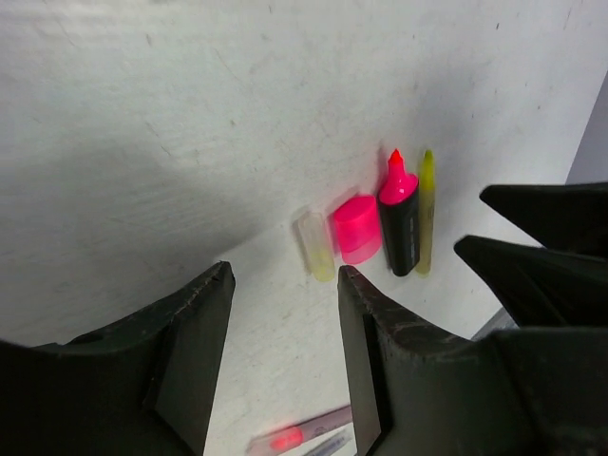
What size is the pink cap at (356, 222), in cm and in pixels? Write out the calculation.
Physical size ≈ 3.5 cm
Endpoints: (352, 198), (363, 260)
Size in the image = √((363 - 352)² + (260 - 198)²) = 63 px
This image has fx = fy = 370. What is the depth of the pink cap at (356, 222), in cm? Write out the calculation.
Distance = focal length · physical size / size in the image = 370 · 3.5 / 63 = 20.6 cm
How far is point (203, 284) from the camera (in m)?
0.12
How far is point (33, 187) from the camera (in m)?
0.10
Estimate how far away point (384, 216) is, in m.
0.22
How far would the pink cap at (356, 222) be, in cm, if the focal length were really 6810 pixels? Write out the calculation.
Distance = focal length · physical size / size in the image = 6810 · 3.5 / 63 = 378.3 cm
